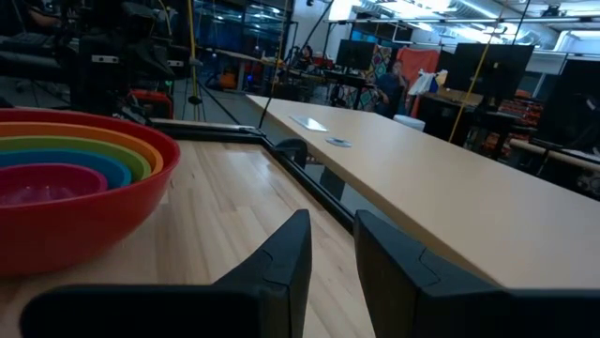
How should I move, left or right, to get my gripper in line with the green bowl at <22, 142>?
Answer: Confirmed: left.
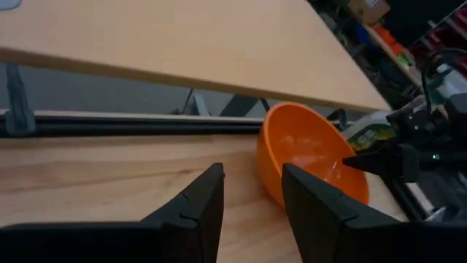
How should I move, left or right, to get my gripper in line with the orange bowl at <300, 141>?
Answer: Confirmed: right.
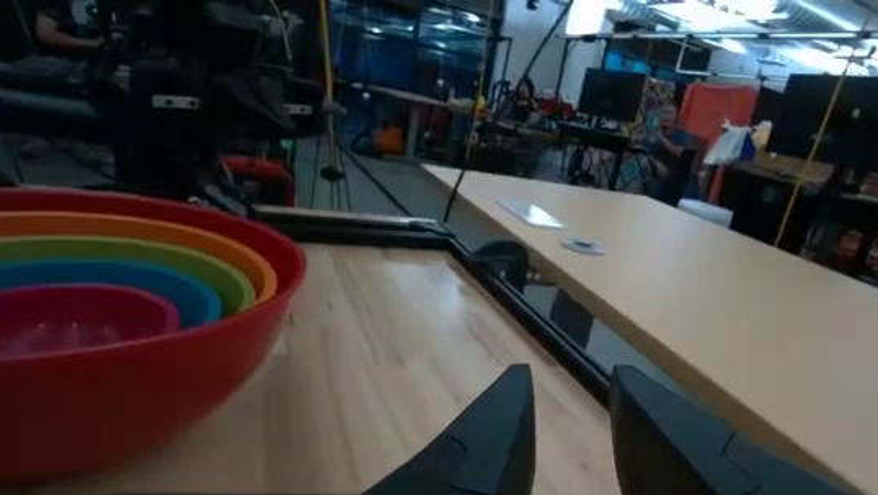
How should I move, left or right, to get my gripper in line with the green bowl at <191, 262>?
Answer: Confirmed: left.
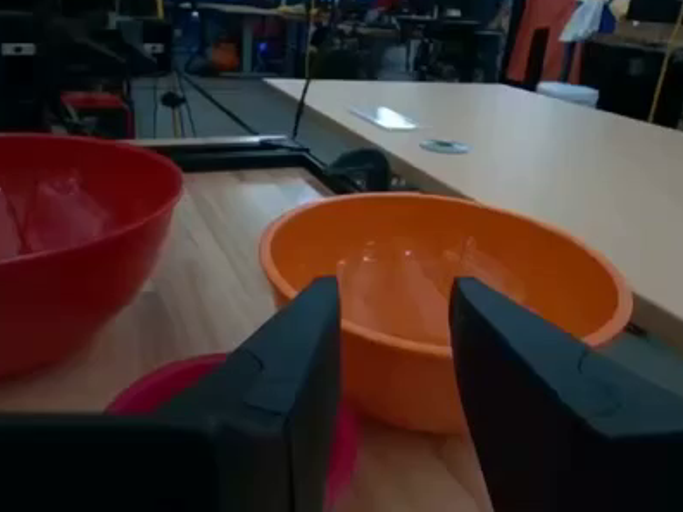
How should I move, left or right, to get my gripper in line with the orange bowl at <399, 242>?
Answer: Confirmed: right.
